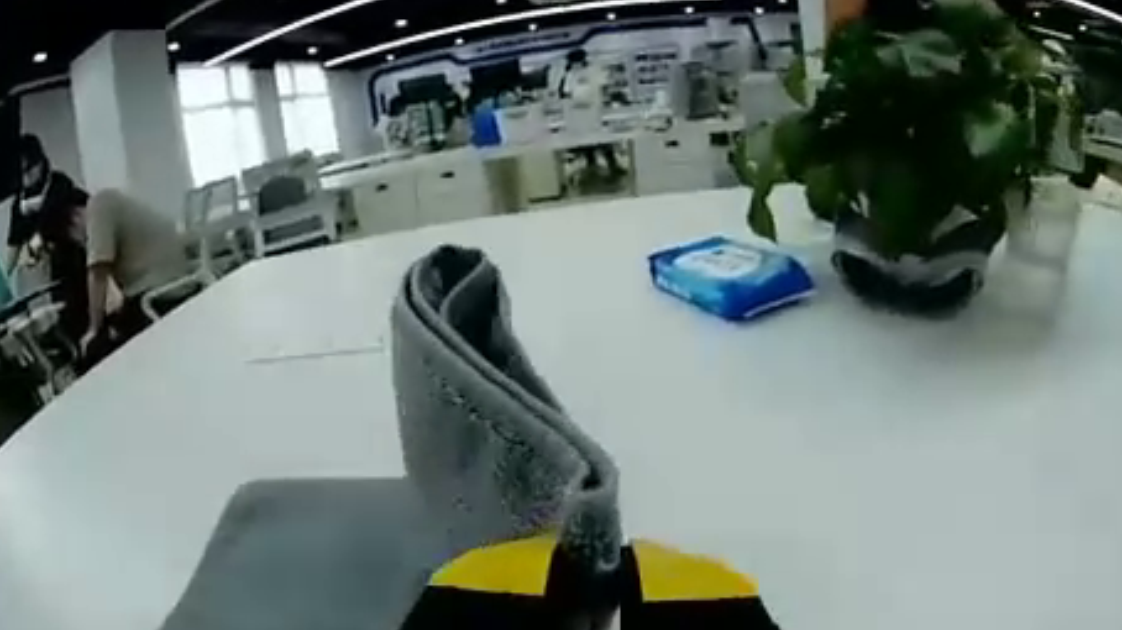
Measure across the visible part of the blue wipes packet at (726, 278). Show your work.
Physical span ≈ 15.4 cm
Edge pixels: (664, 293), (802, 261)
Span in the image = √((802 − 664)² + (293 − 261)²) = 142 px
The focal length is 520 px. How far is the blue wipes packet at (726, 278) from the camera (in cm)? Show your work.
Distance from the camera = focal length × physical span / span in the image = 520 × 15.4 / 142 = 56.4 cm
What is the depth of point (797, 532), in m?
0.245
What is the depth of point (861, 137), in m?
0.421
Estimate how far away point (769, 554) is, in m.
0.236
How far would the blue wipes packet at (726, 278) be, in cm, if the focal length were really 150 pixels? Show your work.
Distance from the camera = focal length × physical span / span in the image = 150 × 15.4 / 142 = 16.3 cm
